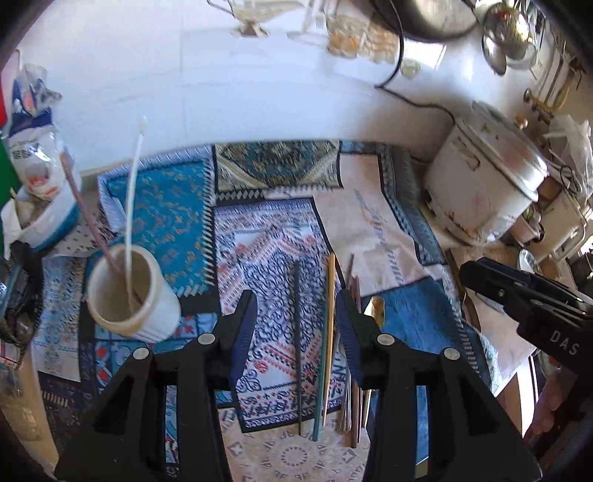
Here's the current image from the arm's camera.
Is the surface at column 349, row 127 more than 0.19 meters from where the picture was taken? Yes.
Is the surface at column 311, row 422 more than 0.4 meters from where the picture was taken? No.
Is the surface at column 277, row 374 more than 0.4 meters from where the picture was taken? No.
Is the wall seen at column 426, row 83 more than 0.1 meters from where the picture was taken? Yes.
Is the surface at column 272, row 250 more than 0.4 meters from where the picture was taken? No.
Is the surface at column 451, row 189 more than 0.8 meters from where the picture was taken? No.
